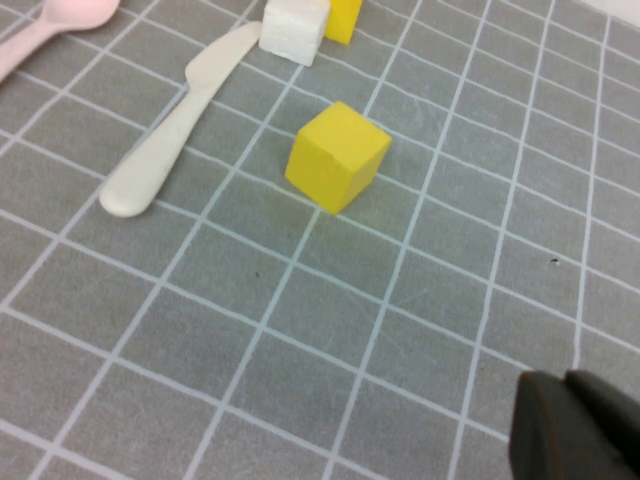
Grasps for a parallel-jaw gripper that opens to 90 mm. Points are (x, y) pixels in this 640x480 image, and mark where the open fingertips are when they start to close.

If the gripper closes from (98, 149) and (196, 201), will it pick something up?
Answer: Yes

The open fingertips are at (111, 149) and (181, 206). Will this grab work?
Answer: Yes

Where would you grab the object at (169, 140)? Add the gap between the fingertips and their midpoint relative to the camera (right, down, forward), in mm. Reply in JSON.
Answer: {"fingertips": [[120, 139], [198, 171]], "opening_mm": 41, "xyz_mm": [-79, -49, 305]}

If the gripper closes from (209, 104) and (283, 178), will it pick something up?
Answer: No

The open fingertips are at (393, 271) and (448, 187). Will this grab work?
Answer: No

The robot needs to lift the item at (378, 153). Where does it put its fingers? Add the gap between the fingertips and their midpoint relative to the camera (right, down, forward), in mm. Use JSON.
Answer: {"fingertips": [[289, 139], [375, 203]], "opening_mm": 58, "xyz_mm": [8, -44, 319]}

